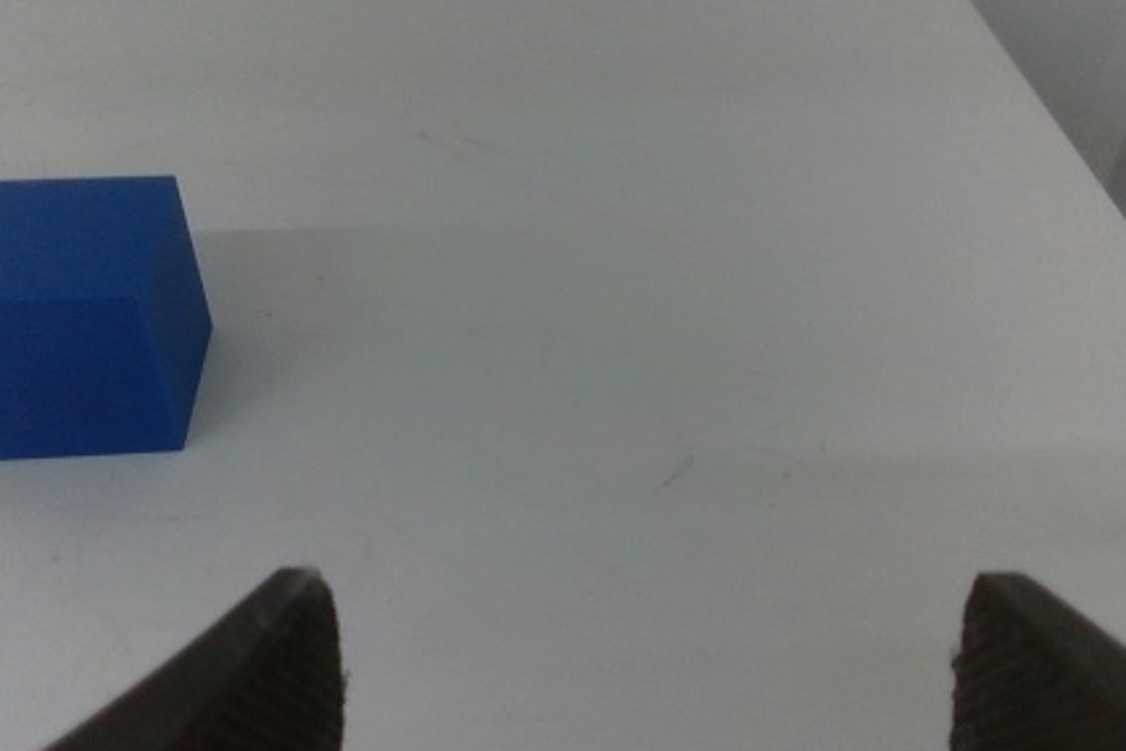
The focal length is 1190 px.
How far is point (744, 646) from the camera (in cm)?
26.3
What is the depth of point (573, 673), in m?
0.257
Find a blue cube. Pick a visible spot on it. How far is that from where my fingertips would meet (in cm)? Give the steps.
Where the fingertips would meet: pixel (657, 647), depth ≈ 11.9 cm
Blue cube: pixel (59, 309), depth ≈ 27.3 cm
Forward = object depth − fingertip depth = 27.3 − 11.9 = 15.4 cm
Right of the fingertips ≈ -12.8 cm
Down from the fingertips ≈ -3.6 cm
Total distance = √(forward² + right² + down²) = √(15.4² + (-12.8)² + (-3.6)²) = 20.3 cm
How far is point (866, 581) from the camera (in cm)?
27.8
